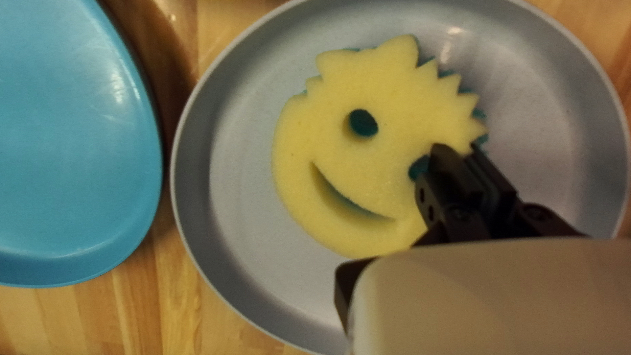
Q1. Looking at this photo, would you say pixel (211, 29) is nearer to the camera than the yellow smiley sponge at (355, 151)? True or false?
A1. false

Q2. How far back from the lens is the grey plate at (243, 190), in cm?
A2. 22.3

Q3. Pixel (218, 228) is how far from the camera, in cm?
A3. 23.5

